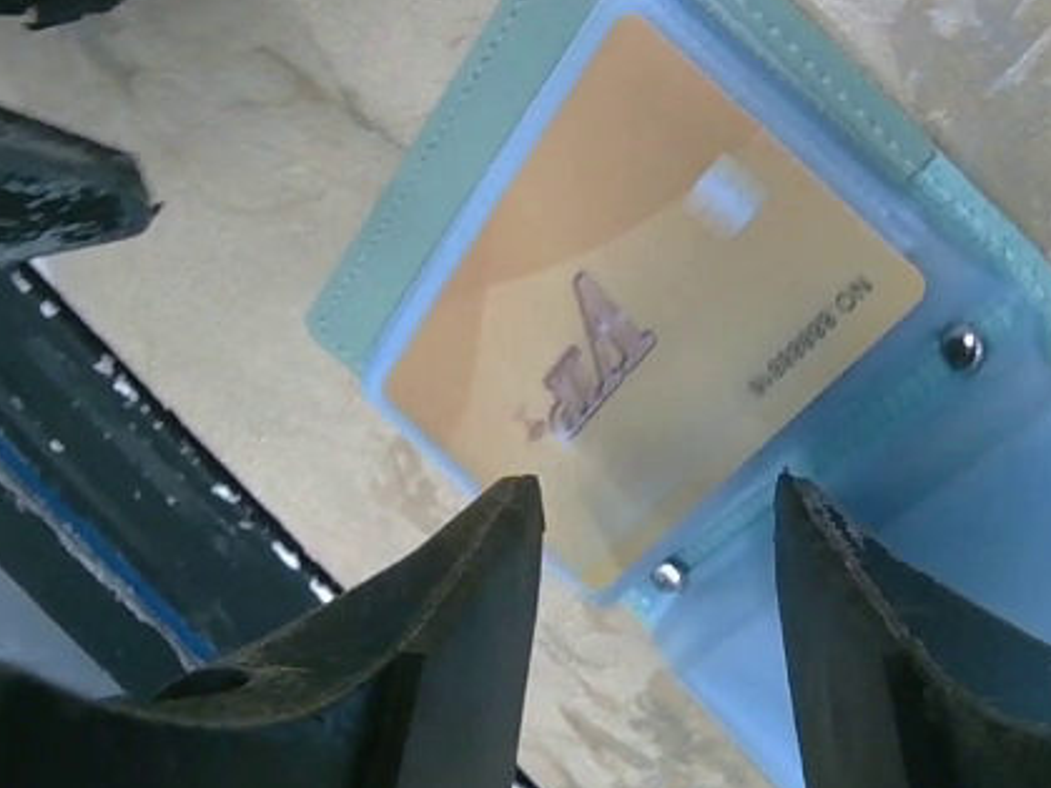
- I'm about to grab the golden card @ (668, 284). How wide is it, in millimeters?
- About 53 millimeters, judging by the image.
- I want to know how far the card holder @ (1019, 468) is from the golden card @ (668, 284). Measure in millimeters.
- Best guess: 54 millimeters.
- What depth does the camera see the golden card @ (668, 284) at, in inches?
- It's about 5.6 inches away.
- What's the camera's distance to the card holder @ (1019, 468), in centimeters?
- Estimated at 12.8 centimeters.
